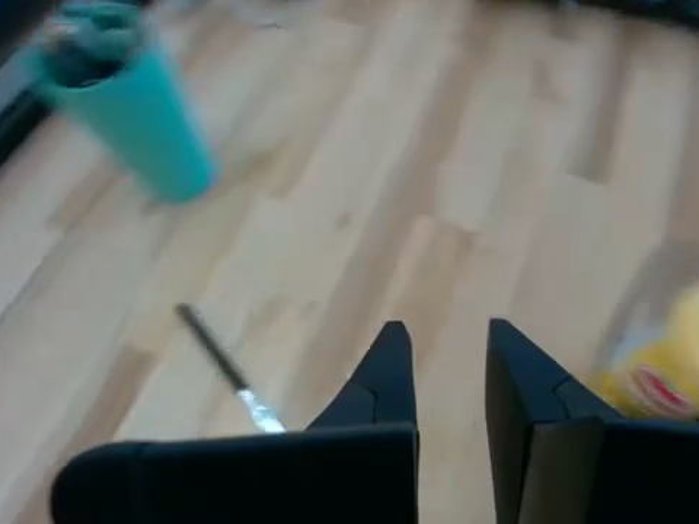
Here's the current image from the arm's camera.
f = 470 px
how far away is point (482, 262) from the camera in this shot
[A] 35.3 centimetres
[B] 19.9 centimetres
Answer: A
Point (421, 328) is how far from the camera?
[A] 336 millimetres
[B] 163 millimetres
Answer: A
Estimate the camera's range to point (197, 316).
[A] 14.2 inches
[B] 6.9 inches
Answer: A
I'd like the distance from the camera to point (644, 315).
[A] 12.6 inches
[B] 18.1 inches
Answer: A
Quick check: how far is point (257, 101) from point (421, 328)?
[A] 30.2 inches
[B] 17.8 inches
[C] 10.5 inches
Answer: C
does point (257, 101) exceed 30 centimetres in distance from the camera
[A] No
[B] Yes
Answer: B
